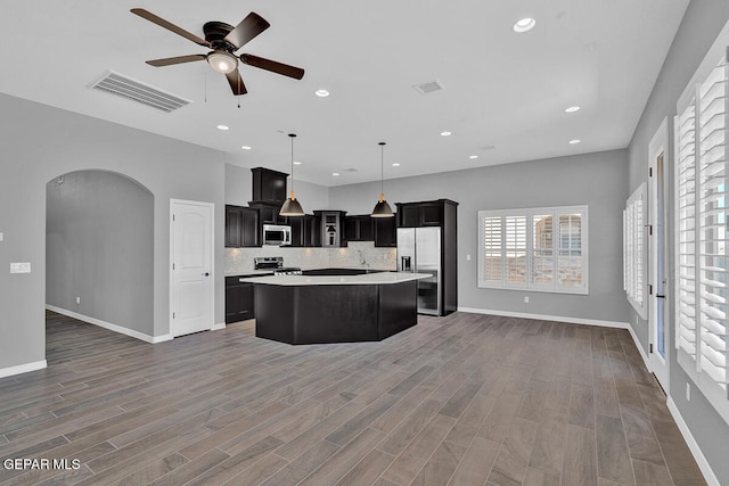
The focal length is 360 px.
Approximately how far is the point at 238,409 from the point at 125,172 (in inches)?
147

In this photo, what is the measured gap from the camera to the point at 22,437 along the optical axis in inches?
104

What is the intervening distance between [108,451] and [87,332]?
428 cm

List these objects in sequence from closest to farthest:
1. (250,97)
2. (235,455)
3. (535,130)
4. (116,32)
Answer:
(235,455)
(116,32)
(250,97)
(535,130)

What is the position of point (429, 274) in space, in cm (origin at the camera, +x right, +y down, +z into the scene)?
(130, 63, 708)

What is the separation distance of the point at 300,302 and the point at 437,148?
3.40m

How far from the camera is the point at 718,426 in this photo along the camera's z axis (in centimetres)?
194

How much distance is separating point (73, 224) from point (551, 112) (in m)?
8.29

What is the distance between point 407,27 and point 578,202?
16.9 feet

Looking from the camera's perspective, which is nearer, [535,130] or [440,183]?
[535,130]

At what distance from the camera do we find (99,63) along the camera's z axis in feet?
10.7

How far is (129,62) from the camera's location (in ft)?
10.7

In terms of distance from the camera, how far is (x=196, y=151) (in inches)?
227

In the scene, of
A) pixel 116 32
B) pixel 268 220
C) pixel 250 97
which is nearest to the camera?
pixel 116 32

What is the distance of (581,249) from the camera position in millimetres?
6320

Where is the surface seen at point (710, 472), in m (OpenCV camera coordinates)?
(2.01, 1.34, 2.07)

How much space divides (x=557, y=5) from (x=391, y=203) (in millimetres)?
6215

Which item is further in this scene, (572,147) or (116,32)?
(572,147)

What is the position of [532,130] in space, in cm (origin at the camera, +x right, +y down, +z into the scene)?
(242, -162, 512)

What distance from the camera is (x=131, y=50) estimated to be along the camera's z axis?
10.1ft

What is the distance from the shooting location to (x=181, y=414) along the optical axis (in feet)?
9.78

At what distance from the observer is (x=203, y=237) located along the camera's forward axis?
5.85m

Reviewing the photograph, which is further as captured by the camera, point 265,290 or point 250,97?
point 265,290
